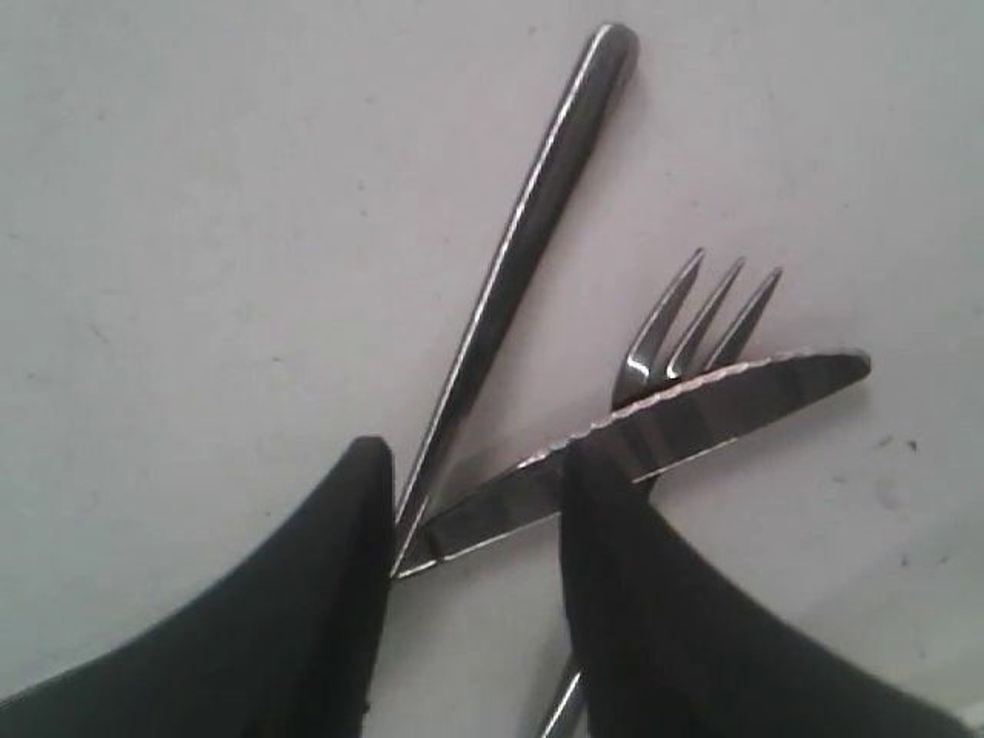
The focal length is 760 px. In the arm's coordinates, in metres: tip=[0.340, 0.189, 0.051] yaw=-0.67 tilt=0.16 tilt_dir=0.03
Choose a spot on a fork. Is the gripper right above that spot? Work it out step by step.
Fork: at (643, 375)
Where the gripper would land: (461, 441)
Offset right in the image ~ 0.039 m
Offset up in the image ~ 0.014 m
Image right, in the arm's axes = (cos(yaw), sin(yaw)) = (cos(-0.67), sin(-0.67)) = (0.784, -0.621)
Image up, in the arm's axes = (-sin(yaw), cos(yaw)) = (0.621, 0.784)
Move = offset right * image right + offset up * image up = 0.039 * (0.784, -0.621) + 0.014 * (0.621, 0.784) = (0.039, -0.013) m
Goal = tip + move = (0.340, 0.189) + (0.039, -0.013) = (0.379, 0.176) m
Length of the move = sqrt(0.039**2 + (-0.013)**2) = 0.041 m
Lined up (within 0.02 m)? 0.041 >= 0.02, so no
